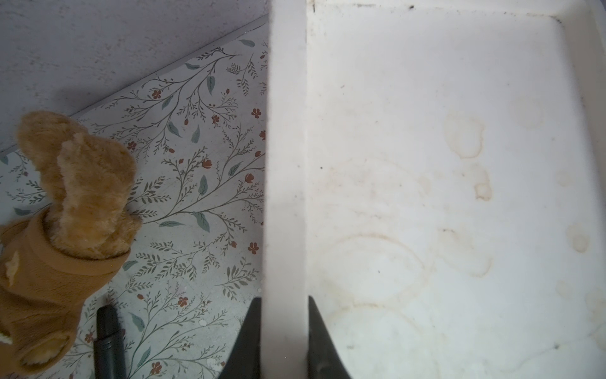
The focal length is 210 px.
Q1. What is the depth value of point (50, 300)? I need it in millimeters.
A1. 233 millimeters

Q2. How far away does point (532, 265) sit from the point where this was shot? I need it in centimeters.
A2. 11.1 centimeters

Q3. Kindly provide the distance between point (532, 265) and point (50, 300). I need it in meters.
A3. 0.420 meters

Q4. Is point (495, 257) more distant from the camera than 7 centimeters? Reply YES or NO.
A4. YES

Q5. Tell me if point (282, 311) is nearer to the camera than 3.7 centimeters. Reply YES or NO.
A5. NO

